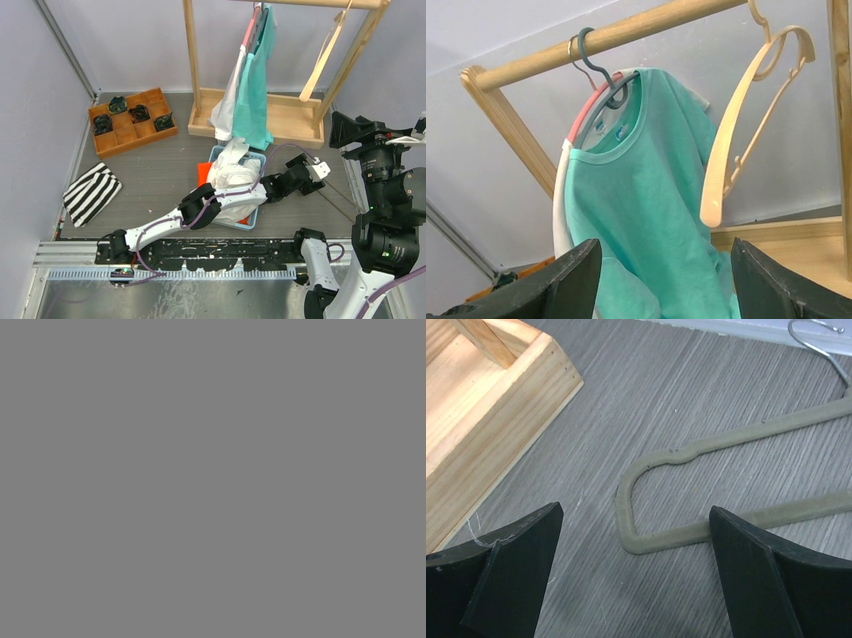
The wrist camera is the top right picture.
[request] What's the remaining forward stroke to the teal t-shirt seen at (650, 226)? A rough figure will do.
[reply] 245 mm
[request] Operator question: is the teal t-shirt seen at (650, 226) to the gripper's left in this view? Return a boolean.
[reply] true
